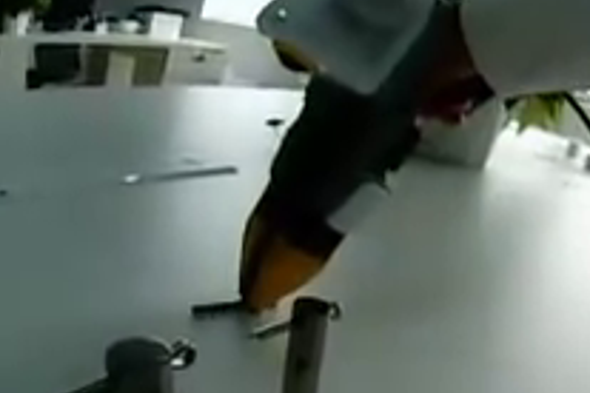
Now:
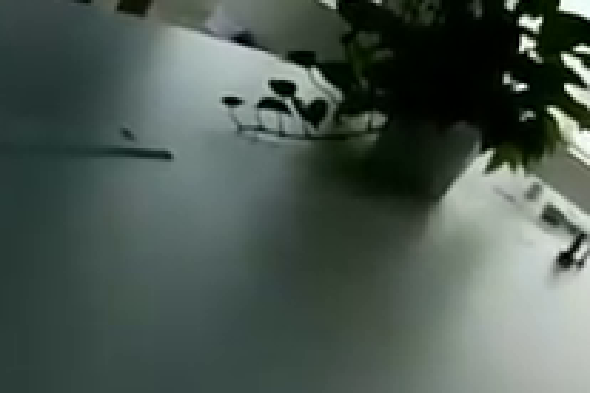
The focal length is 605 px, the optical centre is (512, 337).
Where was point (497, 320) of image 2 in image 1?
[556, 239]
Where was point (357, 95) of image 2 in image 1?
hidden
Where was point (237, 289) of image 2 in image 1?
hidden
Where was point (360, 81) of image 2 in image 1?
hidden
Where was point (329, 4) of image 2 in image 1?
hidden
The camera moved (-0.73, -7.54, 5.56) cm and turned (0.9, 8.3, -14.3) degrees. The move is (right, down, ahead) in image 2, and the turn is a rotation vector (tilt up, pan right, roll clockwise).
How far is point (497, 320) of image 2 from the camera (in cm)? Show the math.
In image 1: (556, 239)
Lens distortion: small
Corrected for the turn = (556, 239) rotated by (-0.9, -8.3, 14.3) degrees = (491, 252)
Shift in y = 252 - 320 = -68 px
Pixels from centre = 252 - 337 = -85 px
Depth = (focal length * move down - pixels from centre * move ahead) / shift = (605 * (-7.54) - (-85) * 5.56) / (-68) = (-4561.7 - (-472.6)) / (-68) = -4089.1 / (-68) = 60.1 cm
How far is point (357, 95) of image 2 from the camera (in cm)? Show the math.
In image 1: hidden, so can't triangulate
Depth by eye: about 69.7 cm
